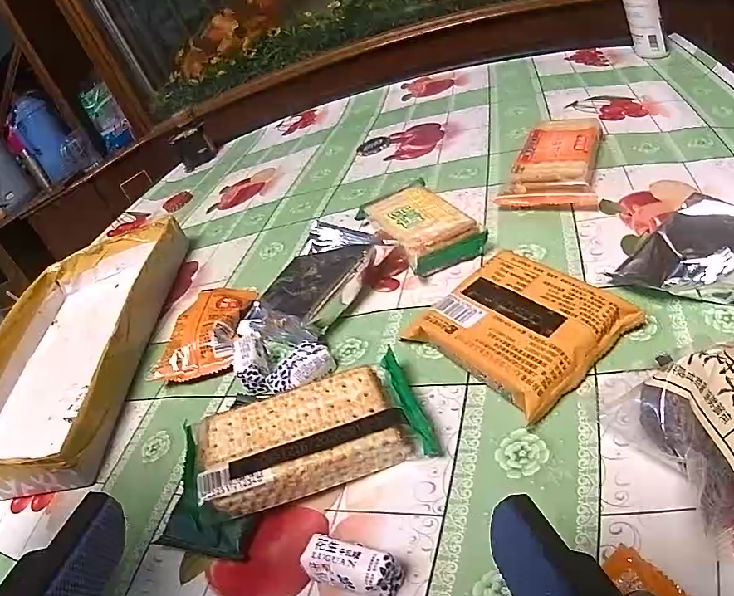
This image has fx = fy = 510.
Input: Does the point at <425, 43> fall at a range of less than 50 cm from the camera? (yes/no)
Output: no
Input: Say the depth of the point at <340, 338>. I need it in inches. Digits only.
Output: 11.3
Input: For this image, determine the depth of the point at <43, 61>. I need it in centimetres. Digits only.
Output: 135.2
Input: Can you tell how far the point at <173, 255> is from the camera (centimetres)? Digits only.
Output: 44.1
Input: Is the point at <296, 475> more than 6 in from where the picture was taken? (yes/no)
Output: yes
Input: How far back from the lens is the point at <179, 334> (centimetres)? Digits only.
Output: 31.7
